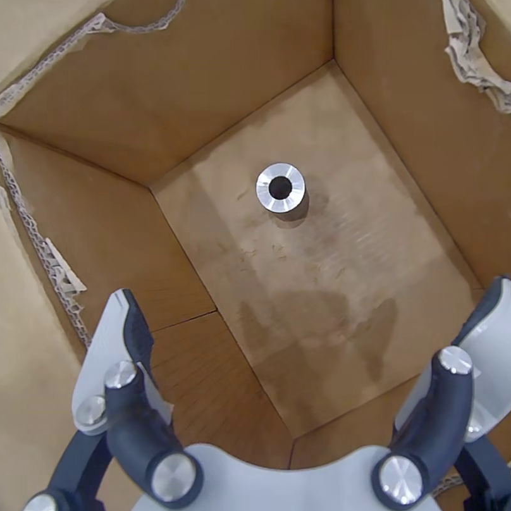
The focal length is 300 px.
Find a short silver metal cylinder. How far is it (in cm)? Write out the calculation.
Pixel: (281, 193)
Endpoints: (257, 196), (306, 187)
Apparent size = sqrt((306 - 257)^2 + (196 - 187)^2) = 50 px
Physical size ≈ 3.8 cm
Depth = focal length * physical size / apparent size = 300 * 3.8 / 50 = 22.8 cm
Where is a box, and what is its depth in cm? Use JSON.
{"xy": [110, 165], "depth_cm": 24.2}
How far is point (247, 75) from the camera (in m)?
0.24
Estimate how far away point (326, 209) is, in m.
0.28
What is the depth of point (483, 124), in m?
0.14
